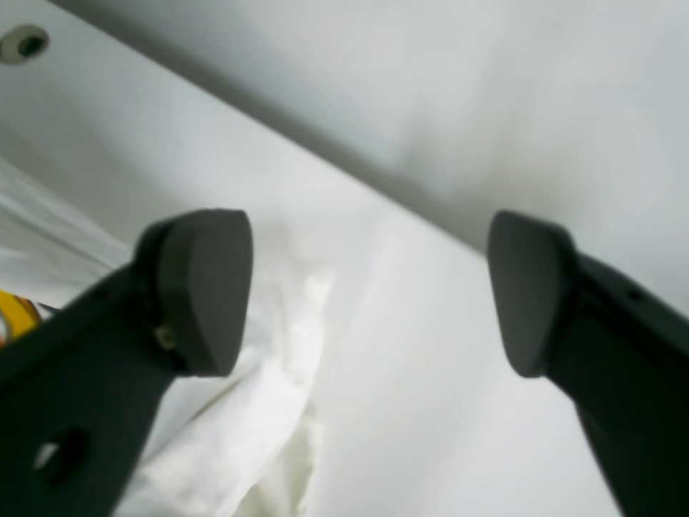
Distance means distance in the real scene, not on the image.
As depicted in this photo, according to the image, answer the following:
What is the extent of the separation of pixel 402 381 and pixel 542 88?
0.296 meters

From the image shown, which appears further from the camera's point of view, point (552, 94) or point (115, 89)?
point (115, 89)

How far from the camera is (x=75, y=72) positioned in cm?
49.3

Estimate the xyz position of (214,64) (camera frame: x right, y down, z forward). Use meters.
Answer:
(-0.172, -0.259, 0.535)

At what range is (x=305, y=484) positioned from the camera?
320 millimetres

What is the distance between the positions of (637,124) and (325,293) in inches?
12.49

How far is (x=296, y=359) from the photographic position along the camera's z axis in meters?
0.361

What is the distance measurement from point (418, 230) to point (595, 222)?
0.609ft

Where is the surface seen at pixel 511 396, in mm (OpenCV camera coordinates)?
(157, 130, 360)

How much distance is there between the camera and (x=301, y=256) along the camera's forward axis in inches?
16.13

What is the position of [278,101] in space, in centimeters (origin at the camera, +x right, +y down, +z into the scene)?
(-8.4, -20.1, 51.0)

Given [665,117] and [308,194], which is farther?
[308,194]

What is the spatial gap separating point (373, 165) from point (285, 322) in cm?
22.9

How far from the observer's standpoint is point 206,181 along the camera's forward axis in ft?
1.450

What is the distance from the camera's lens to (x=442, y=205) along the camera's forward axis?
468mm

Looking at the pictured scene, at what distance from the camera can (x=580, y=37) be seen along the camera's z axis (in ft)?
1.017

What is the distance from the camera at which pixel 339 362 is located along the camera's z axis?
363 millimetres

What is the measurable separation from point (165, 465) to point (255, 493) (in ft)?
0.245

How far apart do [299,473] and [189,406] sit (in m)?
0.107

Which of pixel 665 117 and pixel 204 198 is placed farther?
pixel 204 198

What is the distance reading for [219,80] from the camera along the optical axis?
1.759 feet
